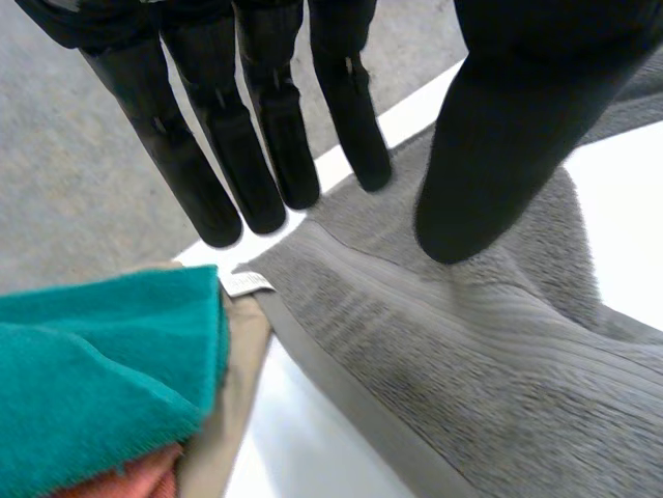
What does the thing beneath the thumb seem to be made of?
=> Soft terry cloth
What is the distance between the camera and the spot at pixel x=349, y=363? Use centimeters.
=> 25.6
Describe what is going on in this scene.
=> A black robotic hand reaches down from the top of the view over a grey towel on a white surface. More cloths, in teal, beige and reddish-orange, lie at the lower left. A speckled grey floor shows beyond the edge of the white surface.
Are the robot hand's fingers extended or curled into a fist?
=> Extended
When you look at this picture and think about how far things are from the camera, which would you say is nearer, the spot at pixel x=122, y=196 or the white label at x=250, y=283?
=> white label at x=250, y=283
